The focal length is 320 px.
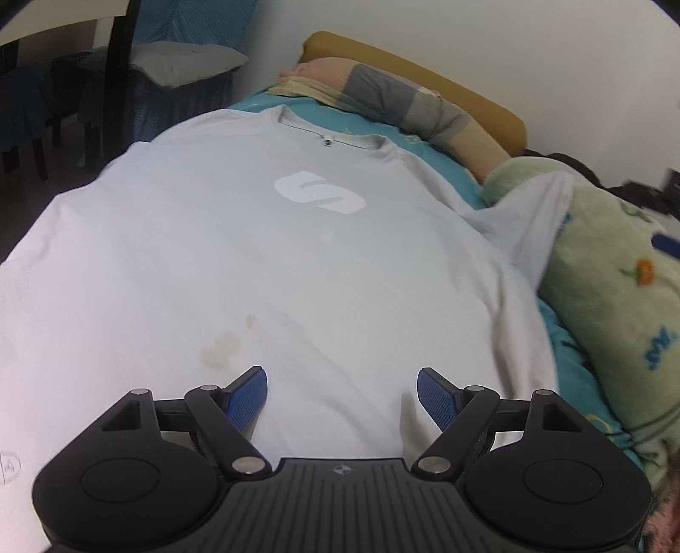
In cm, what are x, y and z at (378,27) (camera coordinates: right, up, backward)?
(11.8, 92.8, -79.9)

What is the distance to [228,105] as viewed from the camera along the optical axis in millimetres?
919

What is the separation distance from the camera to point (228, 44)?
723 mm

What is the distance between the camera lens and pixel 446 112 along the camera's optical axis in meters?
0.644

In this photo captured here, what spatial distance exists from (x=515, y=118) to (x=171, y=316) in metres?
1.209

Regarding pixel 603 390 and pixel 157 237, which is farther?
pixel 603 390

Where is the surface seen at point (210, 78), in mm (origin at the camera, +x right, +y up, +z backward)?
(-399, 649, -723)

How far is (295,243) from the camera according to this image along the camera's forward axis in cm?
25.5

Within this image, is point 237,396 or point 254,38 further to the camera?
point 254,38

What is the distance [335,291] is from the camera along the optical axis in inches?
9.01

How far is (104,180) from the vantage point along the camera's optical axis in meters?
0.234

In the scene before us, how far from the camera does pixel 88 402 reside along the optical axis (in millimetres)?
119

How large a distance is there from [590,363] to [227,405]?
458 mm

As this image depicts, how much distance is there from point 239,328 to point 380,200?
0.234 meters

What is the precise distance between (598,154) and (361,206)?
1287 millimetres

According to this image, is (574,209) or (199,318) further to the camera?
(574,209)

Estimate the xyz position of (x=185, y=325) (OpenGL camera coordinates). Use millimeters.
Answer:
(-96, -18, -174)

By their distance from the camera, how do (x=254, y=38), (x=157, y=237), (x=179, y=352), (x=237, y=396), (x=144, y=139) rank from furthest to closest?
(x=254, y=38)
(x=144, y=139)
(x=157, y=237)
(x=179, y=352)
(x=237, y=396)

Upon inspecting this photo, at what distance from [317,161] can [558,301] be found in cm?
38.9

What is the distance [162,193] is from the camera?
0.246 metres

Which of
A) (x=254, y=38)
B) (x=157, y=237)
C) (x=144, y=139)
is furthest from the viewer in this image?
(x=254, y=38)

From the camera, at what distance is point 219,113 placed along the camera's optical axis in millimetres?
392

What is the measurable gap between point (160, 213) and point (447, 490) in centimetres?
27.1
